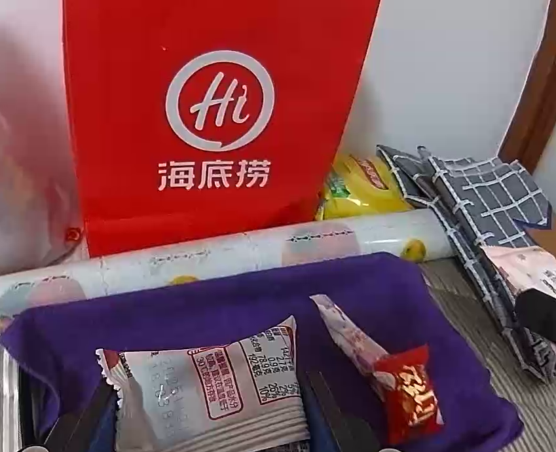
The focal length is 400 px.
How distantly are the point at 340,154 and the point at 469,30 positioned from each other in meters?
0.271

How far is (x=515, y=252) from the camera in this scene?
19.6 centimetres

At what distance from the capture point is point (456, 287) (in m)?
0.432

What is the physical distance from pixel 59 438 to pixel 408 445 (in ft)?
0.881

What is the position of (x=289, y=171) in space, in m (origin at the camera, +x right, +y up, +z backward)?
(0.011, 0.049, -0.360)

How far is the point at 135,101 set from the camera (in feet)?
0.884

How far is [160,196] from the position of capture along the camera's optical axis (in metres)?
0.329

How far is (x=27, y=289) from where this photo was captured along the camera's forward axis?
0.253 meters

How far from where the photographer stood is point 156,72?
0.262 m

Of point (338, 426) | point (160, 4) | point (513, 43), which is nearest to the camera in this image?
point (338, 426)

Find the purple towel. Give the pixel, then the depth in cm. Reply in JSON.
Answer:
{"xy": [205, 303], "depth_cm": 31.1}

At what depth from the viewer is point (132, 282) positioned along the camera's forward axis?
28.7cm

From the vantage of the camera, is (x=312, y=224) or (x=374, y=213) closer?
(x=312, y=224)

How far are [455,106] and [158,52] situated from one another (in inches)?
18.45

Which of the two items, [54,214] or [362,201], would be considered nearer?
[54,214]

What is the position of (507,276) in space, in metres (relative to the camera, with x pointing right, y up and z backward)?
(0.120, -0.022, -0.183)

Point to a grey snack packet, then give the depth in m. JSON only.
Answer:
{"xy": [215, 421], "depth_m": 0.096}

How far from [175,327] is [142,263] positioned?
0.056 m

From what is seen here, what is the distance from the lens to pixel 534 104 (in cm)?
57.8
